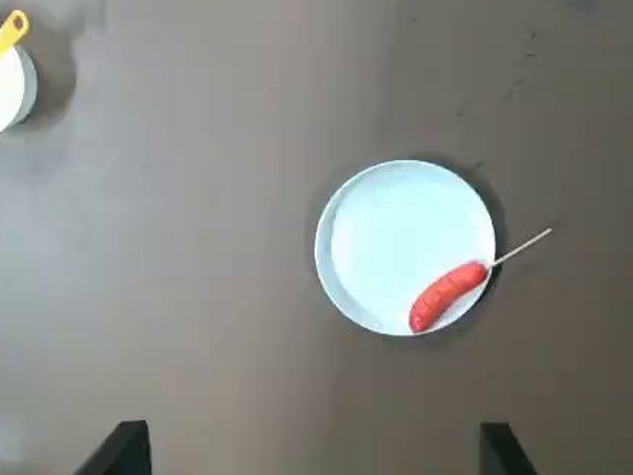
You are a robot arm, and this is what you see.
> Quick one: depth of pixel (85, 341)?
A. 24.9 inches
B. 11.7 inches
A. 24.9 inches
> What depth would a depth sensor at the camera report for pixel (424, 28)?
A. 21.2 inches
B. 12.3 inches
A. 21.2 inches
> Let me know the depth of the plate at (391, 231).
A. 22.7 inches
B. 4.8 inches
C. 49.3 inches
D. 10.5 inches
A. 22.7 inches
